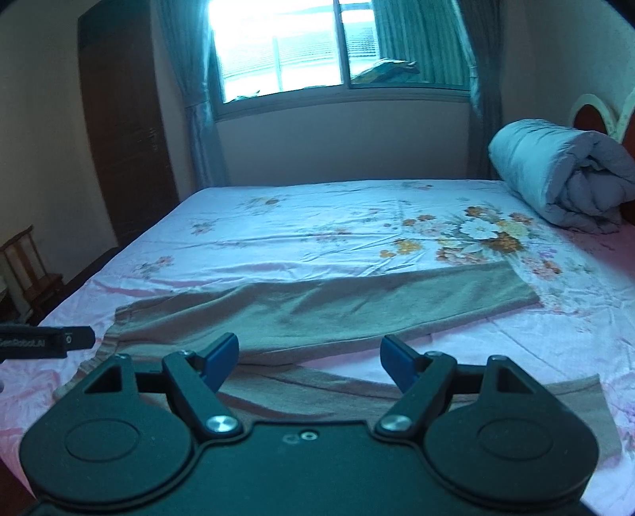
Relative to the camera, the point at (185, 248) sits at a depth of 861 mm.
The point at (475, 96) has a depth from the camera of 1253 mm.
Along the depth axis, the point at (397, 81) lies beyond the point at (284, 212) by 577 mm.
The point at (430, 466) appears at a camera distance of 43 mm.
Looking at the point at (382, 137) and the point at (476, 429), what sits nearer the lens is the point at (476, 429).
